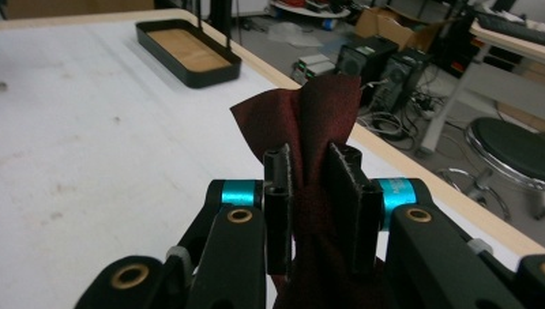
- the bunched dark-red cloth at (311, 117) vs the spot at (468, 140), which is further away
Format: JSON
- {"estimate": "spot at (468, 140)"}
- For this image, is the camera closer to the spot at (307, 135) or not, when compared with the spot at (142, 192)? Format: JSON
- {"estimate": true}
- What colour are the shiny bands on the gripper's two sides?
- Bright turquoise blue
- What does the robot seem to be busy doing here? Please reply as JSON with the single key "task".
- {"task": "holding up a piece of cloth over a table"}
- depth from camera for the spot at (423, 142)
[cm] A rough figure will do. Format: JSON
- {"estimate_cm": 154}
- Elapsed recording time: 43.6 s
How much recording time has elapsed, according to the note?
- The elapsed recording time is 43.6 seconds.
- Given the spot at (304, 25) and the spot at (413, 165), return the one farther from the camera. Format: JSON
- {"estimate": "spot at (304, 25)"}
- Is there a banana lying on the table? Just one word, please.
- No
